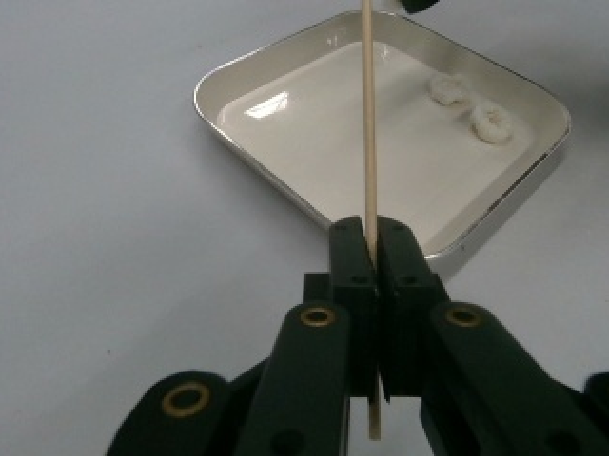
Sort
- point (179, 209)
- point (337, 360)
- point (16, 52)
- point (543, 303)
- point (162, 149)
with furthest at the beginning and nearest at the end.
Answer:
point (16, 52) → point (162, 149) → point (179, 209) → point (543, 303) → point (337, 360)

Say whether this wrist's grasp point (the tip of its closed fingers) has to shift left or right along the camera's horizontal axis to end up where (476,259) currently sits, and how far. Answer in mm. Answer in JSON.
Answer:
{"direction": "right", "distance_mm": 58}

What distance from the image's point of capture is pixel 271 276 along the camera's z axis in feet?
0.543

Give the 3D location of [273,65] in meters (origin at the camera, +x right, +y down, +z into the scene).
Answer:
(-0.018, -0.093, 0.236)

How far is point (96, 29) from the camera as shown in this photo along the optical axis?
27.3 centimetres

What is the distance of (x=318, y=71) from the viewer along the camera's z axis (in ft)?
0.810

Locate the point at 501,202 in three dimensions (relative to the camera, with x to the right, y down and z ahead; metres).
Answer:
(0.081, -0.011, 0.166)

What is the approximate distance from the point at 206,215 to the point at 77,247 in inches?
2.09

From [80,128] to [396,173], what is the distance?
162mm

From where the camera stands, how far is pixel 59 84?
23.8 cm

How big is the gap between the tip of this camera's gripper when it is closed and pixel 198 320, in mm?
73

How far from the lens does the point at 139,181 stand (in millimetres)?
195

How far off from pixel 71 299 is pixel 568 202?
220 mm

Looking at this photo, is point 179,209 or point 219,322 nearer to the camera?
point 219,322

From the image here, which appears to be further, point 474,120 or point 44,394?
point 474,120

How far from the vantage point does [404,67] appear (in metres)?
0.251

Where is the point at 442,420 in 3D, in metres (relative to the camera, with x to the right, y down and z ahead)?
(0.023, 0.032, 0.068)

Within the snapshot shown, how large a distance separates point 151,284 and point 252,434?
0.126 metres

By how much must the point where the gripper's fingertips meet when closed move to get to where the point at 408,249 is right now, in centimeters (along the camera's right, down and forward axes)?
(0.7, -0.3, -2.6)

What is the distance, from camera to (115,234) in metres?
0.177

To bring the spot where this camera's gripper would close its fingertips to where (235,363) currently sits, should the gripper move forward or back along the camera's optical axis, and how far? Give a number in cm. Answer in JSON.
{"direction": "forward", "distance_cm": 3.2}

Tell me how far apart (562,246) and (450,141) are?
75mm

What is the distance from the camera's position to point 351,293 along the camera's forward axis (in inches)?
3.03

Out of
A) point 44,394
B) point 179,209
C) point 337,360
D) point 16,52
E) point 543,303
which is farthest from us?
point 16,52

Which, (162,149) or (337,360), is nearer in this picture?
(337,360)

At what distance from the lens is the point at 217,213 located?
185 millimetres

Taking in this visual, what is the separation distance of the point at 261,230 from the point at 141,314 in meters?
0.057
